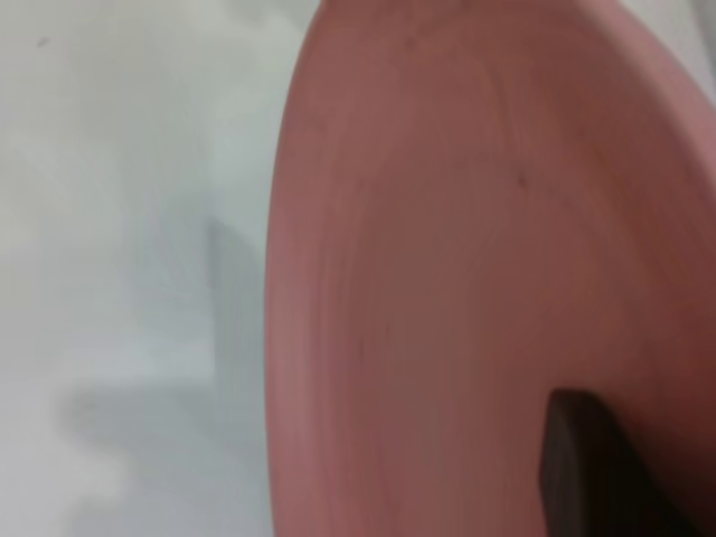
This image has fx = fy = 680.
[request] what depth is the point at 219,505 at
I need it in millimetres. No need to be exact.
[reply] 358 millimetres
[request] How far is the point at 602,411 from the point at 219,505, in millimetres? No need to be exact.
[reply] 284 millimetres
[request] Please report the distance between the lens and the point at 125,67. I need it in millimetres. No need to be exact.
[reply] 378 millimetres
